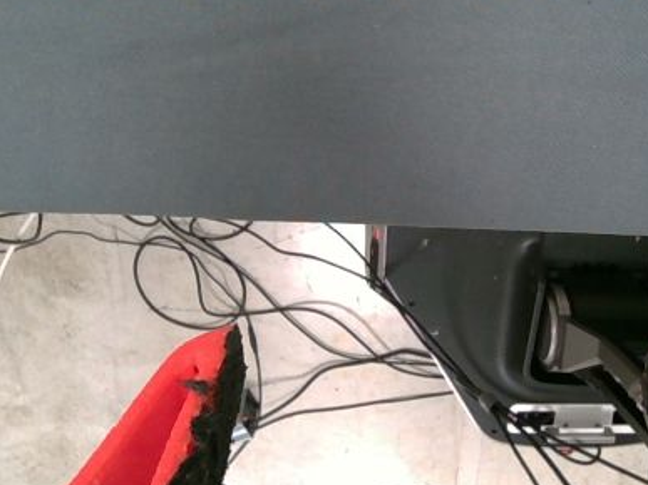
**Question:** Tell me which of the point at [27, 403] and the point at [526, 35] sits nearer to the lens. Reply in plain English.
**Answer:** The nearer to the camera, of the point at [27, 403] and the point at [526, 35], is the point at [526, 35].

**Question:** At what distance from the camera does the point at [144, 338] appear? Reply in plain English.
**Answer:** The distance from the camera to the point at [144, 338] is 152.2 centimetres.

**Question:** Estimate how far from the lens the point at [96, 183] is. Reply in plain English.
**Answer:** The z-distance from the camera to the point at [96, 183] is 22.7 centimetres.

**Question:** Which is closer to the camera if you compare the point at [226, 214] and the point at [303, 439]? Reply in plain English.
**Answer:** Of the two, the point at [226, 214] and the point at [303, 439], the one nearest the camera is the point at [226, 214].

**Question:** At what distance from the camera does the point at [519, 114] appear? Reply in plain English.
**Answer:** The depth of the point at [519, 114] is 21.1 centimetres.

**Question:** How far is the point at [519, 114] away from the point at [144, 338]? Reply in plain English.
**Answer:** From the point at [519, 114] to the point at [144, 338] it is 141.3 centimetres.

